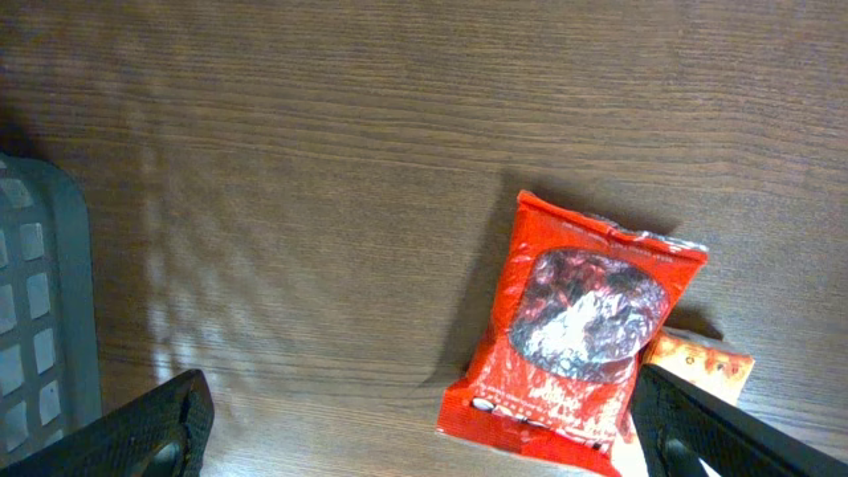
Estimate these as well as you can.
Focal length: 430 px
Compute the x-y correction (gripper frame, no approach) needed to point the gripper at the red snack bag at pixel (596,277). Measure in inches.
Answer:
Right: 3.9 inches, down: 2.2 inches.
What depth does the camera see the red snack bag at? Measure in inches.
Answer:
About 9.7 inches.
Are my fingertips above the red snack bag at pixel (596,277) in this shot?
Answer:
No.
